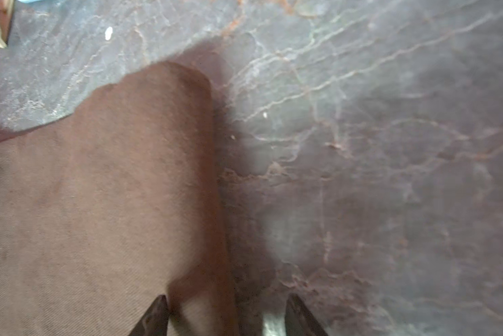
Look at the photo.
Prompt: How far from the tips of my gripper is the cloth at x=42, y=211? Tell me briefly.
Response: Estimated at 5.3 inches.

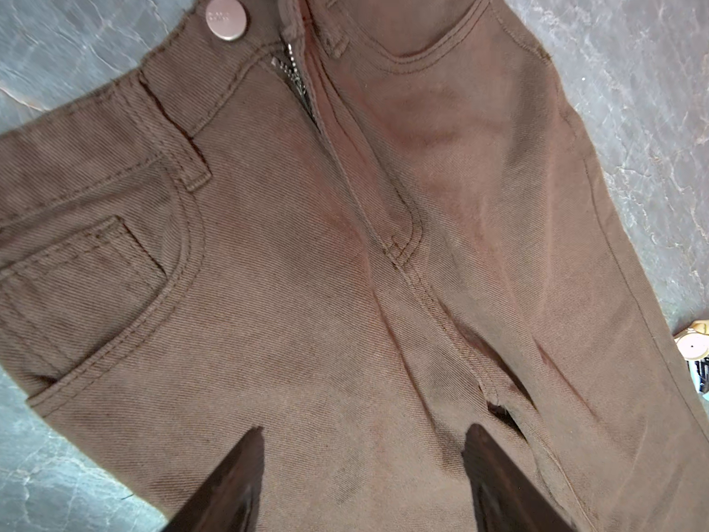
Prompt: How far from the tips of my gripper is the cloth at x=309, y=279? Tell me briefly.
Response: Estimated at 4.1 inches.

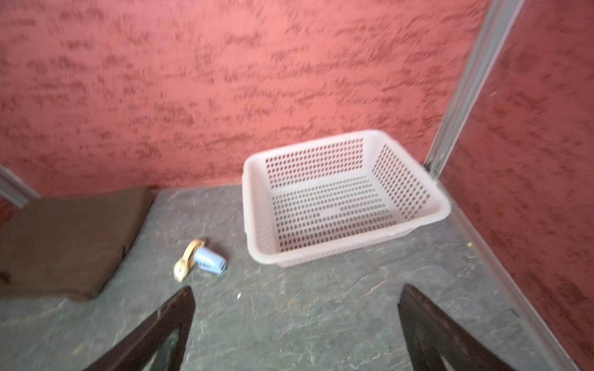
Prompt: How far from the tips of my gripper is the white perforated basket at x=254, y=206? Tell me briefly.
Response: Estimated at 12.5 inches.

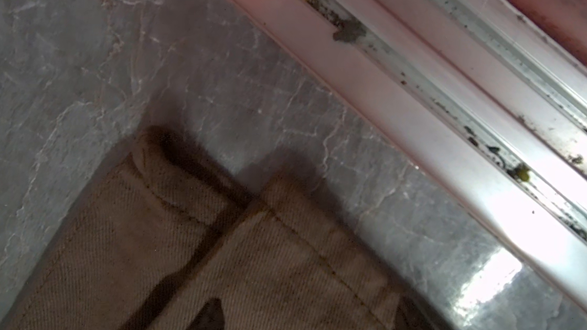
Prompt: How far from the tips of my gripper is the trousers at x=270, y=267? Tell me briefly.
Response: Estimated at 1.7 inches.

